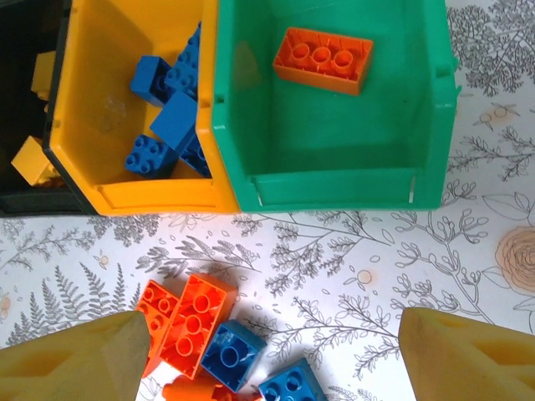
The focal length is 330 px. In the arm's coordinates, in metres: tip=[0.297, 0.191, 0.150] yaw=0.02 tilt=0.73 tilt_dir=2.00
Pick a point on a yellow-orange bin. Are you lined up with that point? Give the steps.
Yellow-orange bin: pixel (99, 120)
Where the gripper would land if lowered straight down: (340, 294)
Error right in the image ≈ -0.162 m
Error up in the image ≈ 0.128 m
Image right, in the arm's axes = (cos(yaw), sin(yaw)) = (cos(0.02), sin(0.02)) = (1.000, 0.020)
Image up, in the arm's axes = (-sin(yaw), cos(yaw)) = (-0.020, 1.000)
Move = error right · image right + error up · image up = -0.162 · (1.000, 0.020) + 0.128 · (-0.020, 1.000) = (-0.165, 0.125) m
Goal = tip + move = (0.297, 0.191) + (-0.165, 0.125) = (0.132, 0.316) m
Length of the move = √((-0.165)² + 0.125²) = 0.207 m
Lined up (within 0.02 m)? 0.207 ≥ 0.02, so no
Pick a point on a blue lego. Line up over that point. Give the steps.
Blue lego: pixel (235, 348)
Where the gripper would land if lowered straight down: (340, 294)
Error right in the image ≈ -0.067 m
Error up in the image ≈ -0.034 m
Image right, in the arm's axes = (cos(yaw), sin(yaw)) = (cos(0.02), sin(0.02)) = (1.000, 0.020)
Image up, in the arm's axes = (-sin(yaw), cos(yaw)) = (-0.020, 1.000)
Move = error right · image right + error up · image up = -0.067 · (1.000, 0.020) + (-0.034) · (-0.020, 1.000) = (-0.066, -0.035) m
Goal = tip + move = (0.297, 0.191) + (-0.066, -0.035) = (0.231, 0.156) m
Length of the move = √((-0.066)² + (-0.035)²) = 0.075 m
Lined up to begin with (within 0.02 m)? 0.075 ≥ 0.02, so no
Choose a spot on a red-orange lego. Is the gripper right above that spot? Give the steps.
Red-orange lego: pixel (316, 58)
Where the gripper would land if lowered straight down: (340, 294)
Error right in the image ≈ -0.002 m
Error up in the image ≈ 0.162 m
Image right, in the arm's axes = (cos(yaw), sin(yaw)) = (cos(0.02), sin(0.02)) = (1.000, 0.020)
Image up, in the arm's axes = (-sin(yaw), cos(yaw)) = (-0.020, 1.000)
Move = error right · image right + error up · image up = -0.002 · (1.000, 0.020) + 0.162 · (-0.020, 1.000) = (-0.005, 0.162) m
Goal = tip + move = (0.297, 0.191) + (-0.005, 0.162) = (0.292, 0.353) m
Length of the move = √((-0.005)² + 0.162²) = 0.162 m
Lined up (within 0.02 m)? 0.162 ≥ 0.02, so no
